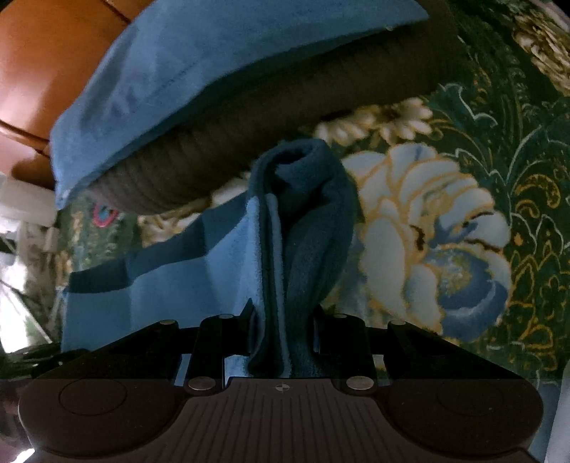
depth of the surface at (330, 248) 5.3 inches
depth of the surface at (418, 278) 7.7 inches
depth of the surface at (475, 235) 7.2 inches
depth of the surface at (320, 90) 8.1 inches
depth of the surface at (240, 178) 10.8 inches
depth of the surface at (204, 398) 2.1 inches
